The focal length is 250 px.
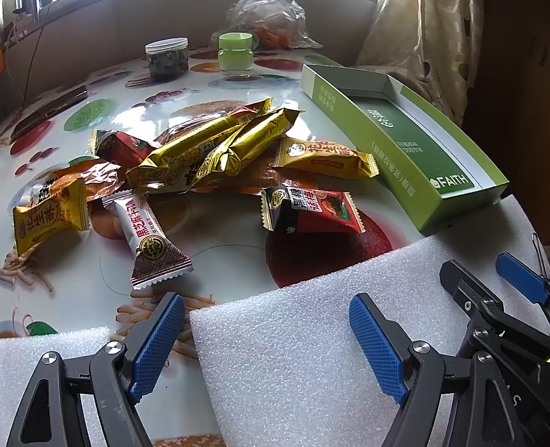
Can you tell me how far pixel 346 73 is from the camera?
0.961ft

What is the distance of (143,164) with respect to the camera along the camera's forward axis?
0.136 metres

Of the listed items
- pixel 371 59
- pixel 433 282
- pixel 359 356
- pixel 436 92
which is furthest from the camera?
pixel 371 59

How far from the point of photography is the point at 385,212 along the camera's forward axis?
172mm

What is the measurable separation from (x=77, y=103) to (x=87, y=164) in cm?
24.4

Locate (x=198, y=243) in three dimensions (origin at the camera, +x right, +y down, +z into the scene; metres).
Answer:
(-0.045, 0.011, 0.142)

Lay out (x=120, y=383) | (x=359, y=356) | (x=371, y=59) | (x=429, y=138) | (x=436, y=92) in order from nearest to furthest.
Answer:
1. (x=120, y=383)
2. (x=359, y=356)
3. (x=429, y=138)
4. (x=436, y=92)
5. (x=371, y=59)

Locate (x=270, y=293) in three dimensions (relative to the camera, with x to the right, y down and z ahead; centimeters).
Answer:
(-0.2, 3.5, 12.1)

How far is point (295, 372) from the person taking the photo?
9.7 cm

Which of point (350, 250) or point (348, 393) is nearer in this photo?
point (348, 393)

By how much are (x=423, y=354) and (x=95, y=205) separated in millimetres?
210

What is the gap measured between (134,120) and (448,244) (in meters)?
0.323

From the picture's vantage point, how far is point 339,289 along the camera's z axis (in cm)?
12.5

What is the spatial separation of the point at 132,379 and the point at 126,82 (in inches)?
17.30

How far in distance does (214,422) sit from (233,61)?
405 millimetres

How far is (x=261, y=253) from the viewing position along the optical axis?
14.2 centimetres

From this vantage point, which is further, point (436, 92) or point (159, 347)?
point (436, 92)

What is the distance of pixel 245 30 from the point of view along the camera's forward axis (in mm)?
424

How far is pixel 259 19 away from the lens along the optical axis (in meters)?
0.398

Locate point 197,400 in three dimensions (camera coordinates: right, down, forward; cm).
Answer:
(-3.4, 8.1, 8.8)

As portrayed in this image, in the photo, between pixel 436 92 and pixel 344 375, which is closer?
pixel 344 375

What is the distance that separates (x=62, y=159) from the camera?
18.3cm

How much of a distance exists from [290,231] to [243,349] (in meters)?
0.072
